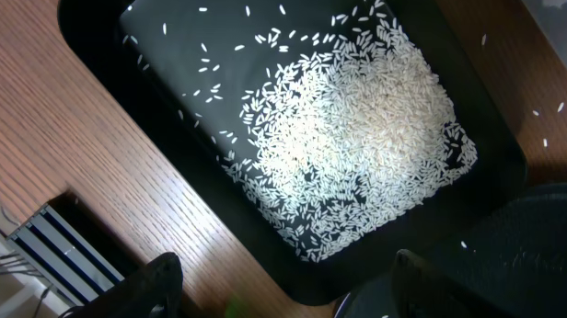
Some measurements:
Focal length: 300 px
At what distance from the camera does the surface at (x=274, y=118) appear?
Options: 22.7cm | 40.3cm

22.7cm

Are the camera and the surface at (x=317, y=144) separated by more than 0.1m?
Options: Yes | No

Yes

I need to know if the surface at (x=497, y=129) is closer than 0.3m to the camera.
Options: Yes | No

Yes

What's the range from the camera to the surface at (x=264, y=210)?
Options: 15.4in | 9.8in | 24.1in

9.8in

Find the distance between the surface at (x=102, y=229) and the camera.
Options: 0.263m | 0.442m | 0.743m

0.263m

